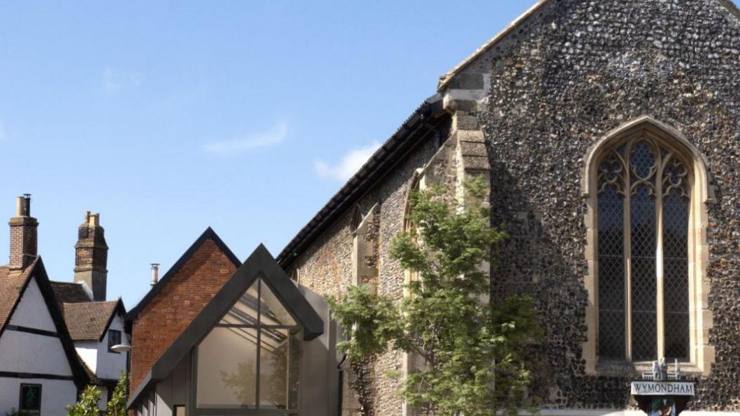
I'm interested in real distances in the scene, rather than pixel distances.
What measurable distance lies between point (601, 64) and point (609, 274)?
3.75m

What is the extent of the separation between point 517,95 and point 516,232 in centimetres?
241

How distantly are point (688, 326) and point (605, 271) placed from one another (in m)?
1.76

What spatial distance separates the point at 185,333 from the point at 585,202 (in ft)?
25.4

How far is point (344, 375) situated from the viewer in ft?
84.1

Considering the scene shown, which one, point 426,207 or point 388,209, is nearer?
point 426,207

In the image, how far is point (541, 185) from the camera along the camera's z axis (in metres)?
21.7

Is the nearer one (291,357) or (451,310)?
(451,310)

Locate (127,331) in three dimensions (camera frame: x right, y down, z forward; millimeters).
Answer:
(-9480, 4836, 49180)

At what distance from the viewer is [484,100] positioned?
70.9ft

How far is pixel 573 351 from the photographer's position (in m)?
21.2

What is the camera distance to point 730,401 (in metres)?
21.5

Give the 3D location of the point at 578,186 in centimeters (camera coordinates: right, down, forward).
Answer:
(368, -38, 2184)

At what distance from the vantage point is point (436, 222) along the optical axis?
19.9 m

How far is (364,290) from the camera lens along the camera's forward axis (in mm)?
20427

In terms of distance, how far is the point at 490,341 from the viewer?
63.7ft

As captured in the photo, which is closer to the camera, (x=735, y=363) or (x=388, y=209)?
(x=735, y=363)

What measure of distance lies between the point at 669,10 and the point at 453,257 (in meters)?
6.68

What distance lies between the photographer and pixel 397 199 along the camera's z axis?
25836mm

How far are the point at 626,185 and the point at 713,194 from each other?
1579 millimetres

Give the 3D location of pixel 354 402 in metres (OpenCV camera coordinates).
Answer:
(-0.31, 3.99, 25.52)
